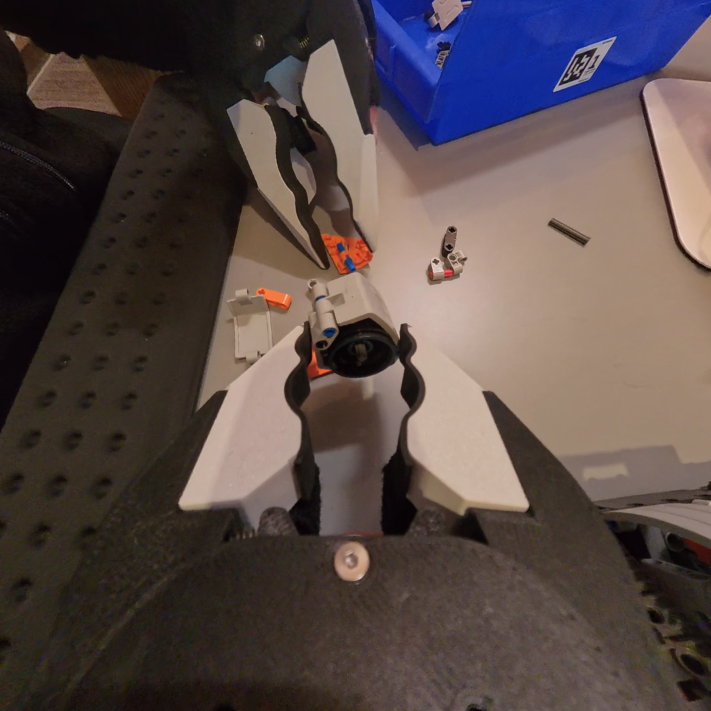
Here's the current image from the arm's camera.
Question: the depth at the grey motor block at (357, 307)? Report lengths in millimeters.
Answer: 119 mm

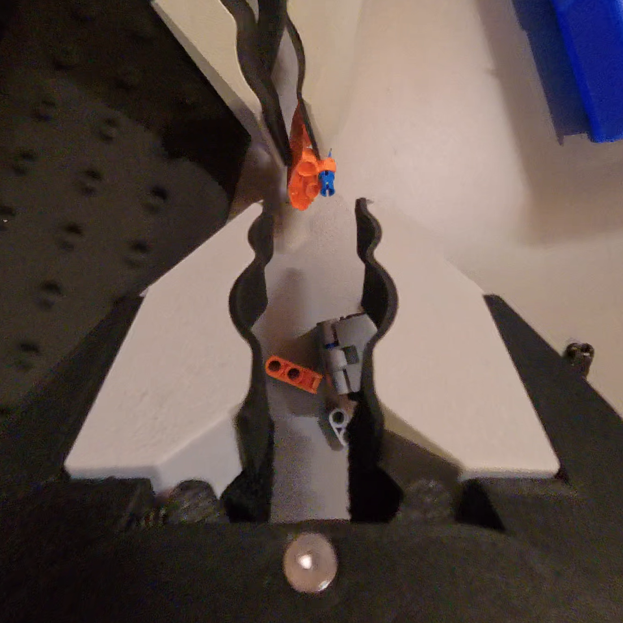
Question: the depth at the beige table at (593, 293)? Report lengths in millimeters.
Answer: 208 mm

